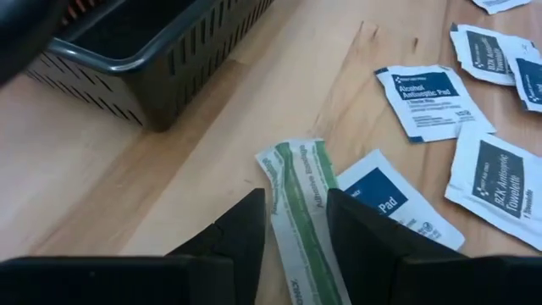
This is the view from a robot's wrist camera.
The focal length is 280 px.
Aligning the TCP with the black bin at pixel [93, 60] requires a shift to the left.
The TCP reaches the white packet at pixel [434, 105] after a tool-frame translation of 76 millimeters right, 30 millimeters up and 50 millimeters forward.
Judging by the wrist camera, the tool tip reaches alignment with the black bin by moving up.
